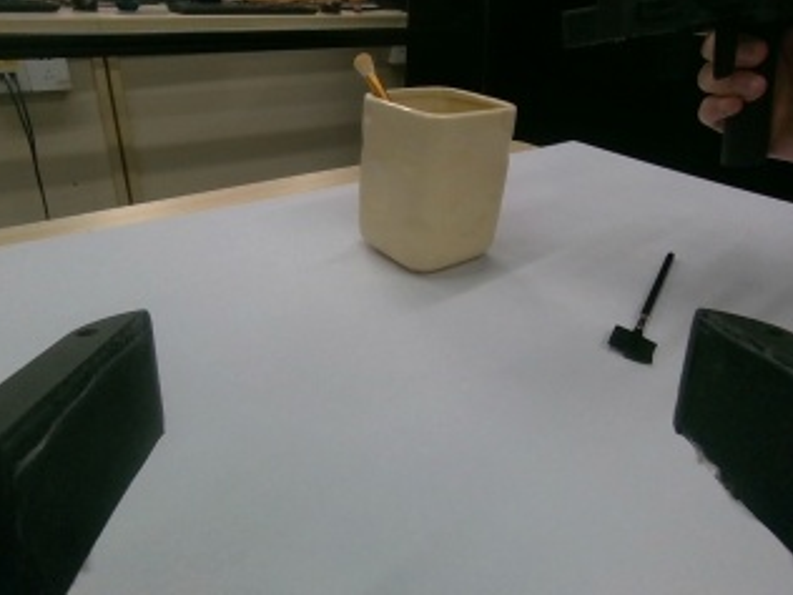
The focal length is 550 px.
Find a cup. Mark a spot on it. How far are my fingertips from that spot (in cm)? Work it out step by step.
Where the fingertips would meet: at (408, 330), depth ≈ 11.4 cm
Cup: at (437, 134), depth ≈ 32.7 cm
Ahead = object depth - fingertip depth = 32.7 - 11.4 = 21.3 cm
Right of the fingertips ≈ 3.6 cm
Down from the fingertips ≈ -10.4 cm
Distance = √(ahead² + right² + down²) = √(21.3² + 3.6² + (-10.4)²) = 24.0 cm
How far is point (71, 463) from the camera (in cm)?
6.7
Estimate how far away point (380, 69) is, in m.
1.84
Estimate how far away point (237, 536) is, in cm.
20.1
